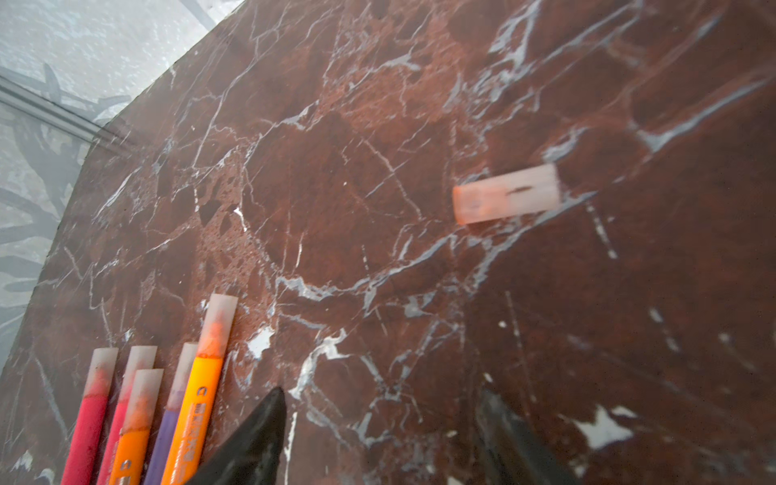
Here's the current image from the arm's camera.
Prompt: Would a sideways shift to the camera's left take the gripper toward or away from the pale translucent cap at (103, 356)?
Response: Toward.

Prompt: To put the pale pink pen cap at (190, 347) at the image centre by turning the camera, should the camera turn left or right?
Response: Left.

